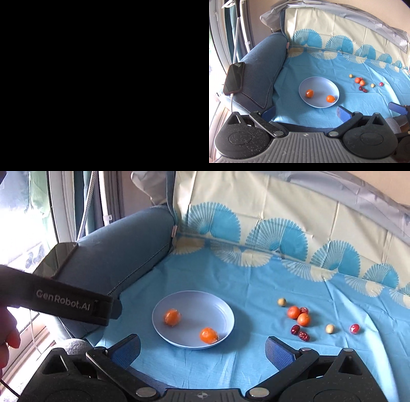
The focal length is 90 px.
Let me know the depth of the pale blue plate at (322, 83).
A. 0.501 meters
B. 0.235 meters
A.

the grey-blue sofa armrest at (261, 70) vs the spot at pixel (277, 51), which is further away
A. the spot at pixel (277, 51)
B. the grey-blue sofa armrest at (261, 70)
A.

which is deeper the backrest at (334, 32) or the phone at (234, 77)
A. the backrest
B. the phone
A.

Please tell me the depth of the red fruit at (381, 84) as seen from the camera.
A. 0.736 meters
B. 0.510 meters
B.

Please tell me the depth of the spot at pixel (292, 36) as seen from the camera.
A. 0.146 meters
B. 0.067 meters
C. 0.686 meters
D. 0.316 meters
C.

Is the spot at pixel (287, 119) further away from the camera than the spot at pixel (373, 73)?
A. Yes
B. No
B.

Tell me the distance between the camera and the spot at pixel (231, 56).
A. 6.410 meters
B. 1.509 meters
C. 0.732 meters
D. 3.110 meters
C.

